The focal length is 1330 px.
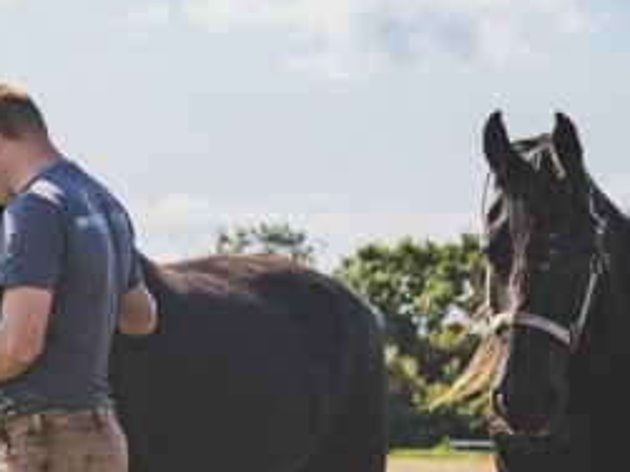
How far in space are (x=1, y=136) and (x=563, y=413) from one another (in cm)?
252

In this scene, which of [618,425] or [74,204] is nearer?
[74,204]

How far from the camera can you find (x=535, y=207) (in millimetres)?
5669

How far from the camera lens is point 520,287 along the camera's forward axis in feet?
18.1

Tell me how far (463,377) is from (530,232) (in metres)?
1.15

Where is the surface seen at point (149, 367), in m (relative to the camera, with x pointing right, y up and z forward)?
(-0.71, -0.57, 5.71)

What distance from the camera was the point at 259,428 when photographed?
20.5 feet

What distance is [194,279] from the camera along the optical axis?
21.3 ft

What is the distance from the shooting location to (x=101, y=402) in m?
4.57

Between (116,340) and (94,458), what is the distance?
1.14 m

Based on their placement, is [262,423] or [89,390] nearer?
[89,390]

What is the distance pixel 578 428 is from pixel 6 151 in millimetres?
2673

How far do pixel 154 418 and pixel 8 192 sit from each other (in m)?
1.43

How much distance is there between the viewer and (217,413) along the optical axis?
6.01 m

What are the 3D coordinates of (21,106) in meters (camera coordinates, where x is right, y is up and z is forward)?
(-1.06, 0.47, 4.74)

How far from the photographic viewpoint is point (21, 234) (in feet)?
14.3

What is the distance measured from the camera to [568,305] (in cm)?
561

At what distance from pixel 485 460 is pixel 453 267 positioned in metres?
30.7

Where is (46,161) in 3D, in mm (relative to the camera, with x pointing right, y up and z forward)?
(-966, 271, 4733)

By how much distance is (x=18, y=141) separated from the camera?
4.71 m

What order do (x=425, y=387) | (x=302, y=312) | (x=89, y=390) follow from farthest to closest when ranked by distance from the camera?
(x=425, y=387)
(x=302, y=312)
(x=89, y=390)

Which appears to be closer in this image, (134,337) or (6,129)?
(6,129)

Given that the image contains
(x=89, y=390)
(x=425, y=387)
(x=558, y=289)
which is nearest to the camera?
(x=89, y=390)
